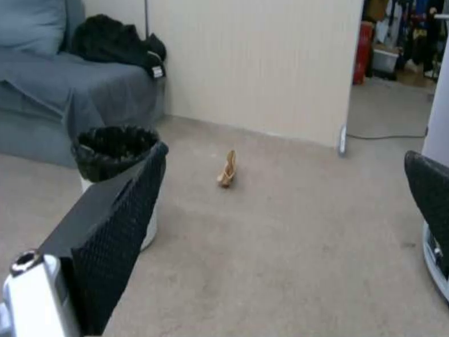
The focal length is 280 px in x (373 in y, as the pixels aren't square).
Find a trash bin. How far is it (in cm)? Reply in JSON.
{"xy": [122, 147], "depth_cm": 92.9}
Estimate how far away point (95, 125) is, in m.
1.179
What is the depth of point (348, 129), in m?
2.093
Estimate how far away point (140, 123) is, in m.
1.574
